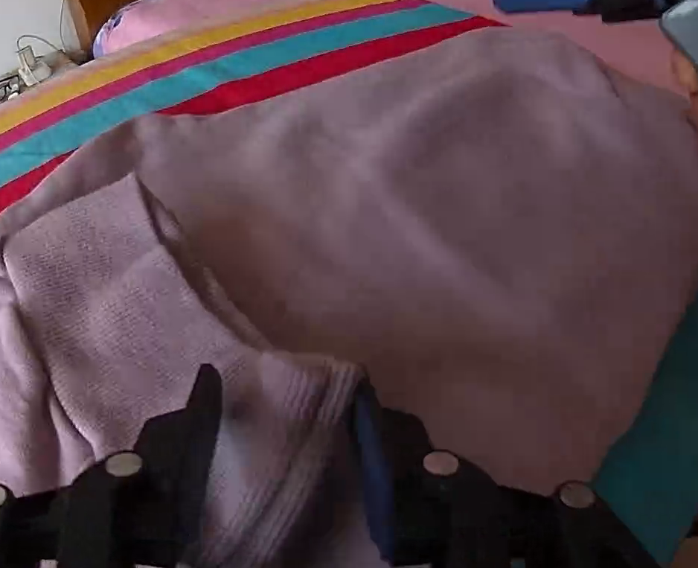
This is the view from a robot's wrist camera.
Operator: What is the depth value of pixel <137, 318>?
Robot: Somewhere near 13.3cm.
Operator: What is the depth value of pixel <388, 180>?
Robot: Somewhere near 22.1cm.
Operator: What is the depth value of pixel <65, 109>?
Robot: Somewhere near 32.4cm.
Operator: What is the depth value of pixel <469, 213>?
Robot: Somewhere near 20.5cm.
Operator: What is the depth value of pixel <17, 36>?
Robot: Somewhere near 102.5cm.
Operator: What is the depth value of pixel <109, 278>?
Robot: Somewhere near 13.9cm.
